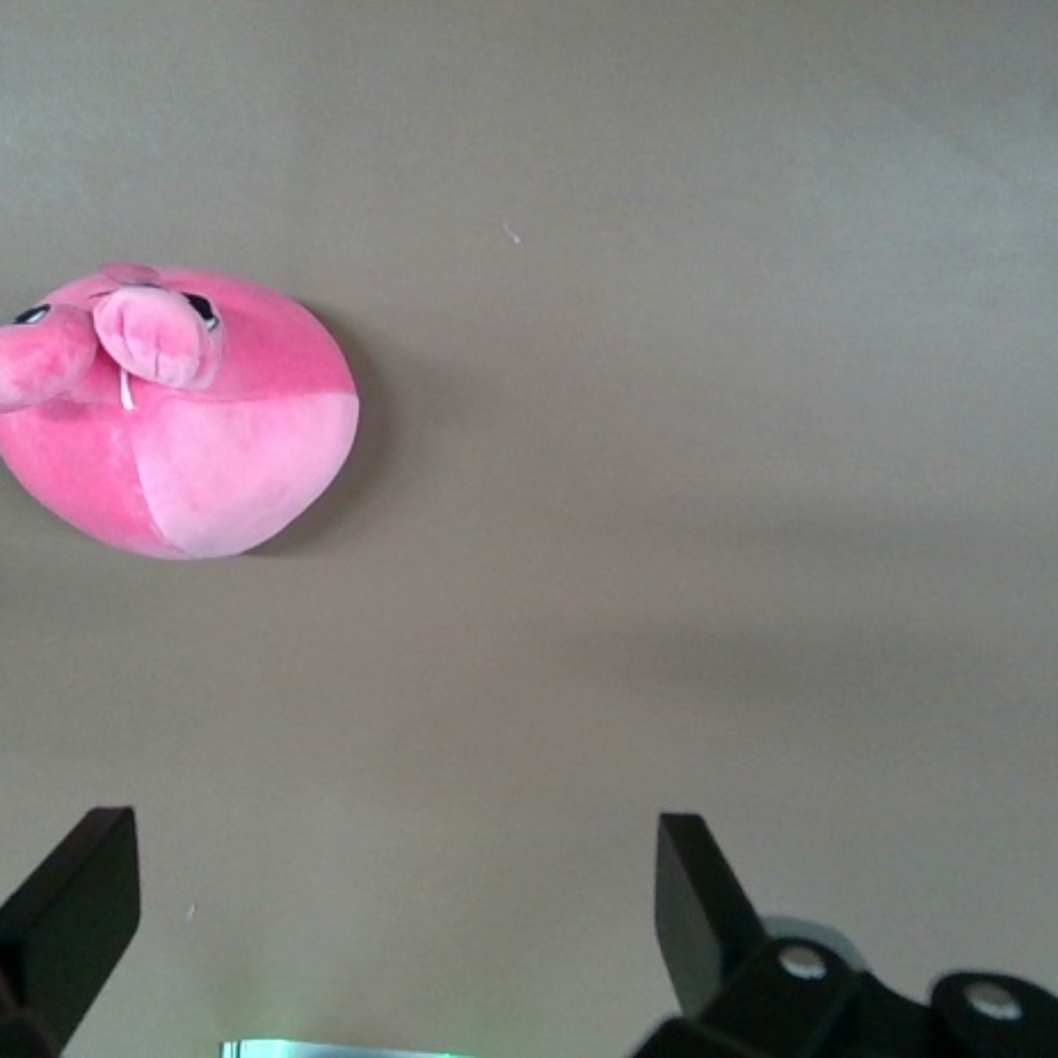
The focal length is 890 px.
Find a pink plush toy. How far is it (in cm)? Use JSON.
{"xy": [172, 407], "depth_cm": 40.1}
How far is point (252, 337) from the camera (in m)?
0.426
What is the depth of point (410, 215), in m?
0.516
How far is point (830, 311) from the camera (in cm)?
53.2
